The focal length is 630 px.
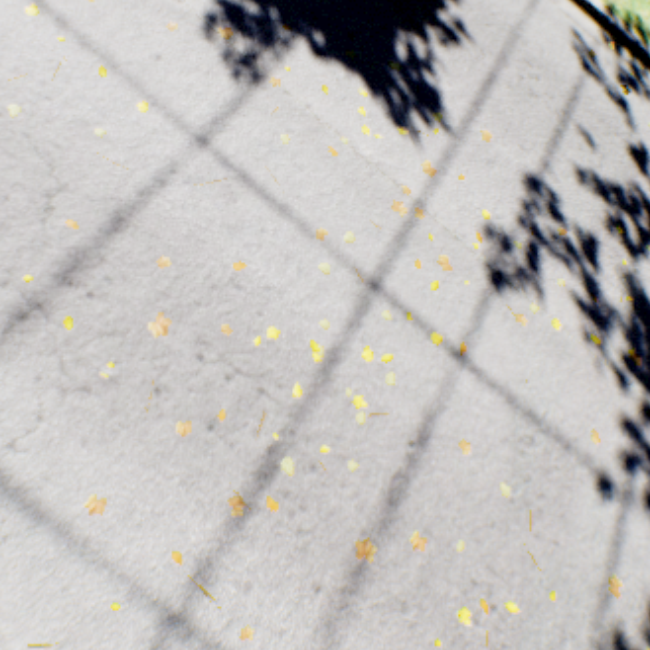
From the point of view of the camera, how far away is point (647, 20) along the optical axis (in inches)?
329

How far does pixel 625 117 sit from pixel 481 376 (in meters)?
4.20

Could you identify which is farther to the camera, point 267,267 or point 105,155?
point 267,267

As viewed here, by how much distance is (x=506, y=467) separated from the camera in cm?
536

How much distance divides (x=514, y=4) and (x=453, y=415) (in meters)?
5.03

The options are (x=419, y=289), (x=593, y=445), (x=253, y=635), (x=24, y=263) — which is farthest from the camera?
(x=593, y=445)

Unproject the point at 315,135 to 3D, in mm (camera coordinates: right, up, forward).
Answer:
(-90, 1640, 5283)

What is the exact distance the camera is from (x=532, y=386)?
225 inches

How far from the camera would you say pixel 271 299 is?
4.67 metres

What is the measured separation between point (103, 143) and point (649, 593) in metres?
5.39

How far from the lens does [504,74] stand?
268 inches

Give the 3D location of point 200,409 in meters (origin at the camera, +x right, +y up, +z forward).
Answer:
(-0.83, -0.53, 4.20)

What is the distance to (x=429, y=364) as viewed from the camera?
5.25 metres

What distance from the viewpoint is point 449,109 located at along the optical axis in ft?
20.3

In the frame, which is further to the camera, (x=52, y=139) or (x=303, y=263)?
(x=303, y=263)

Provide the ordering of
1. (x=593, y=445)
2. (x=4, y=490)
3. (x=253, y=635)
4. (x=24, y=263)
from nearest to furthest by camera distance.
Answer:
(x=4, y=490) < (x=24, y=263) < (x=253, y=635) < (x=593, y=445)

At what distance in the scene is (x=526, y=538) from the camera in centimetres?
528

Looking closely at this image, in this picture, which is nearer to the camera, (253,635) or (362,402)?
(253,635)

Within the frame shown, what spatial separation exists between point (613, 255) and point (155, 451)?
16.4 feet

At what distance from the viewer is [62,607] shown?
11.7 ft

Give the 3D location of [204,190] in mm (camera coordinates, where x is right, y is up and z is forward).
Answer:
(-916, 1022, 4609)

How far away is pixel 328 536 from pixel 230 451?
2.80 feet

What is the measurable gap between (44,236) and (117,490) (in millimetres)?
1662
